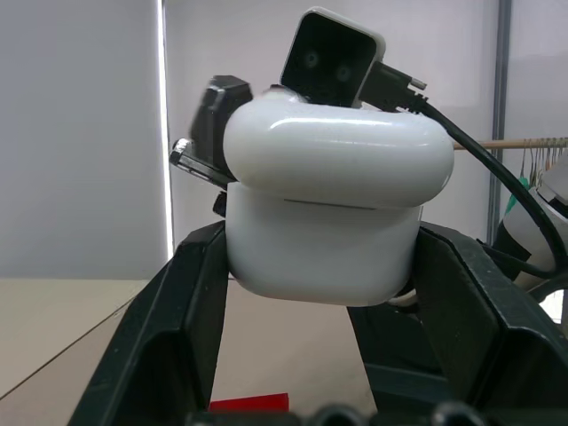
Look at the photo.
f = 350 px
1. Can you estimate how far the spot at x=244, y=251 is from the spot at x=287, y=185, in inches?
0.9 in
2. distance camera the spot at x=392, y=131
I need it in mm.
70 mm
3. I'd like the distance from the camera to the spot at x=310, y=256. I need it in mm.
87 mm
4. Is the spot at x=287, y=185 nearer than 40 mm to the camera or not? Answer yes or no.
No
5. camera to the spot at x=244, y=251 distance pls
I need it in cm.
8.8 cm
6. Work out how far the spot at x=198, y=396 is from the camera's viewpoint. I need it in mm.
68 mm
